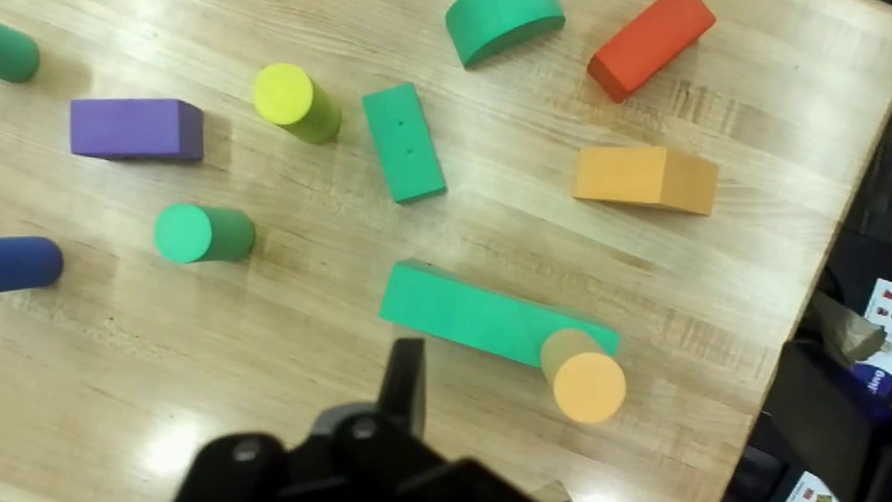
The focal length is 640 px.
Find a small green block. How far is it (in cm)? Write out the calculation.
Location: (493, 322)
Endpoints: (490, 352), (509, 295)
Span in the image = √((509 − 490)² + (352 − 295)²) = 60 px
Actual span ≈ 3.8 cm
Distance = focal length × actual span / span in the image = 640 × 3.8 / 60 = 40.5 cm
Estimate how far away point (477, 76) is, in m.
0.467
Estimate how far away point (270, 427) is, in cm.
48.9
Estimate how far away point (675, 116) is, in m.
0.468
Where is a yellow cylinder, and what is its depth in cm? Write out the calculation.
Location: (295, 106)
Endpoints: (256, 79), (339, 124)
Span in the image = √((339 − 256)² + (124 − 79)²) = 94 px
Actual span ≈ 6.3 cm
Distance = focal length × actual span / span in the image = 640 × 6.3 / 94 = 42.9 cm
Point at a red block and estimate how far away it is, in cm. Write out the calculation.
Location: (668, 27)
Endpoints: (631, 21), (666, 62)
Span in the image = √((666 − 631)² + (62 − 21)²) = 54 px
Actual span ≈ 3.6 cm
Distance = focal length × actual span / span in the image = 640 × 3.6 / 54 = 42.7 cm
